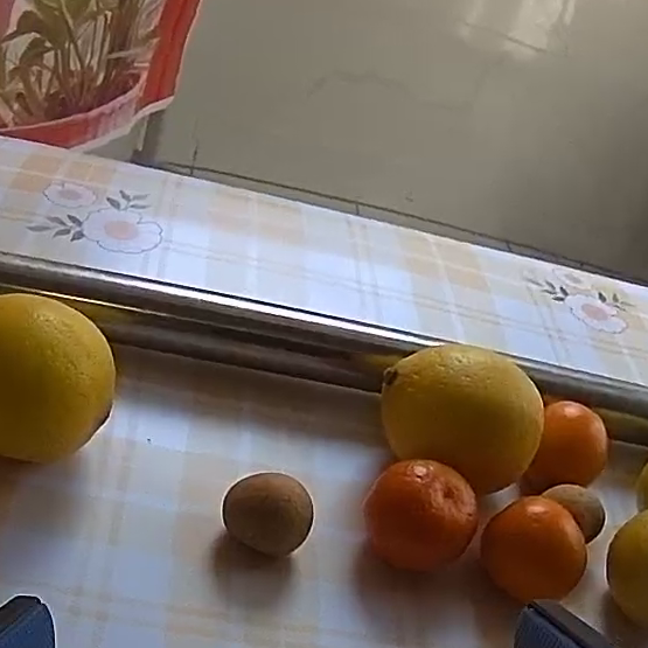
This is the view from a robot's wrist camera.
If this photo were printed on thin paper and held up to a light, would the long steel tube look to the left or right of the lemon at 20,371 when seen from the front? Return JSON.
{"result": "right"}
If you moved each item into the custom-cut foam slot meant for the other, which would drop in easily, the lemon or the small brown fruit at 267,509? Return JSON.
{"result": "the small brown fruit"}
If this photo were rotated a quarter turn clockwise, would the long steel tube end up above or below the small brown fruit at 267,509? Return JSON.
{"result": "above"}
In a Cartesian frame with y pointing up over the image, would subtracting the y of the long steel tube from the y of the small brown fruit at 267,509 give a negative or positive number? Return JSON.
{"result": "negative"}
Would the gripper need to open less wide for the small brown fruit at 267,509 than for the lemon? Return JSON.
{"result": "yes"}
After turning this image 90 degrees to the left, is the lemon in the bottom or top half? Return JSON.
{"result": "bottom"}
